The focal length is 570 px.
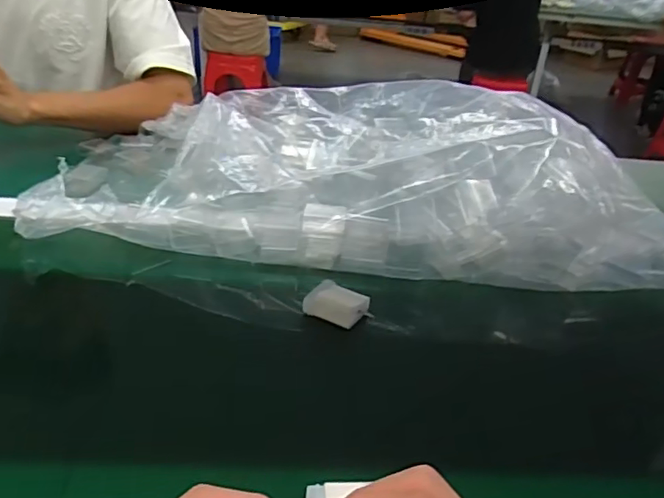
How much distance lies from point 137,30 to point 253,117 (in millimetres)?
237

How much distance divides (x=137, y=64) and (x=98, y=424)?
623mm

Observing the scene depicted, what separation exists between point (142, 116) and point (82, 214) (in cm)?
30.5

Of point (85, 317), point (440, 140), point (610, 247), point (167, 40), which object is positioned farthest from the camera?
point (85, 317)

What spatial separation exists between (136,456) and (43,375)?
0.215 meters

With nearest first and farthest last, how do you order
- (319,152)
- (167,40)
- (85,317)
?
(319,152)
(167,40)
(85,317)

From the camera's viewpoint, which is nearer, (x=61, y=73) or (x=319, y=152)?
(x=319, y=152)

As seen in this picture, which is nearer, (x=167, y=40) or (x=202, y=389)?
(x=167, y=40)

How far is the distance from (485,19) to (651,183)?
6.006ft

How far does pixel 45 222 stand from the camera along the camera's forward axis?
586mm

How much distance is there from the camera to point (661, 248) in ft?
1.852

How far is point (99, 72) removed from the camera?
88.4cm

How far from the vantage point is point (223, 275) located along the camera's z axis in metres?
0.615

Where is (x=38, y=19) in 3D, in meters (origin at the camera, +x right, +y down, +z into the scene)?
(-0.426, -0.334, 0.835)

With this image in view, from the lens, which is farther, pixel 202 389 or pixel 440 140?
pixel 202 389

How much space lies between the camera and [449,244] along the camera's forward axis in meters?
0.577

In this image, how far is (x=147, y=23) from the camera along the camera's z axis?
847 mm

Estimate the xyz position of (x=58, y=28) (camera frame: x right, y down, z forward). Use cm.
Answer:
(-40.4, -32.6, 84.7)

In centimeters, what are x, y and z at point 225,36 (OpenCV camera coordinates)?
(-47.6, -94.8, 254.5)

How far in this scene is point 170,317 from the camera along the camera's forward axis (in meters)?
1.059

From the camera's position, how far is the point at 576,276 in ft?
1.847

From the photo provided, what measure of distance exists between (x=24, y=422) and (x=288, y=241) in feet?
2.303

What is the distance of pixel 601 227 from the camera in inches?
21.72
